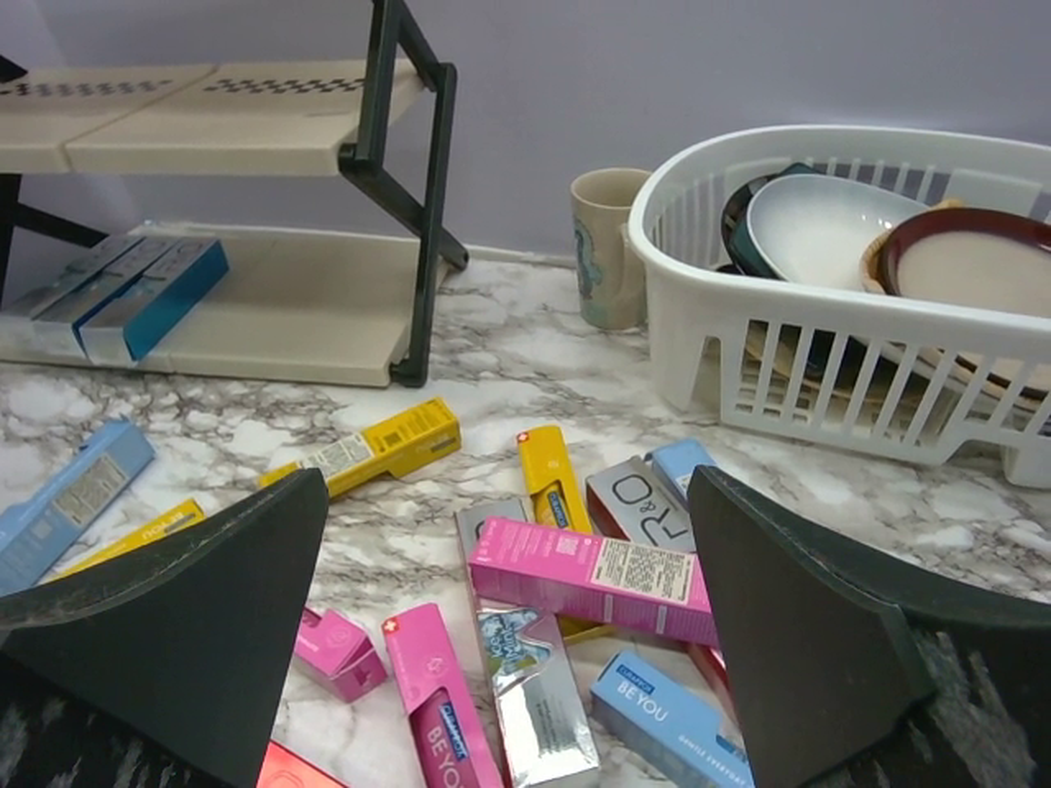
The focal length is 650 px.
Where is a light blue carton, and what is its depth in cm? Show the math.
Location: (41, 526)
Edges: (43, 486), (84, 528)
Size in pixels = √((84 − 43)² + (528 − 486)²) = 59 px
True size ≈ 4.4 cm
Depth = focal length × true size ÷ size in pixels = 650 × 4.4 ÷ 59 = 48.5 cm
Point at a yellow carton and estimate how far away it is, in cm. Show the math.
Location: (396, 447)
Edges: (351, 436), (369, 478)
Size in pixels = √((369 − 351)² + (478 − 436)²) = 46 px
True size ≈ 3.8 cm
Depth = focal length × true size ÷ size in pixels = 650 × 3.8 ÷ 46 = 53.7 cm
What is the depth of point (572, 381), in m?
0.613
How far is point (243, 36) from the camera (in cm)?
73.0
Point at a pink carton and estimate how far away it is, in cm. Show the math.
Location: (567, 573)
Edges: (589, 619), (604, 539)
Size in pixels = √((604 − 589)² + (619 − 539)²) = 81 px
True size ≈ 4.8 cm
Depth = focal length × true size ÷ size in pixels = 650 × 4.8 ÷ 81 = 38.5 cm
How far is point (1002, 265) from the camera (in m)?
0.522
